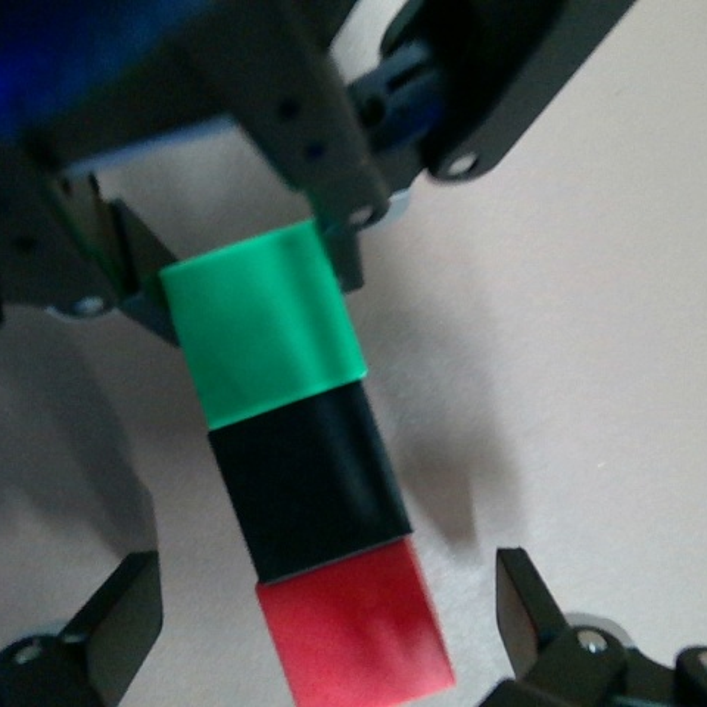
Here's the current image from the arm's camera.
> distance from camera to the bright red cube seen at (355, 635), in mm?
approximately 132 millimetres
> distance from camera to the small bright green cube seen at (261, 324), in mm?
approximately 130 millimetres
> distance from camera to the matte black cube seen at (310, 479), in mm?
approximately 130 millimetres
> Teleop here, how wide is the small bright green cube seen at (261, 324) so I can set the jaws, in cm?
approximately 3.8 centimetres
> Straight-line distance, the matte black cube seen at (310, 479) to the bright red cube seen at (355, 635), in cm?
approximately 3.9 centimetres
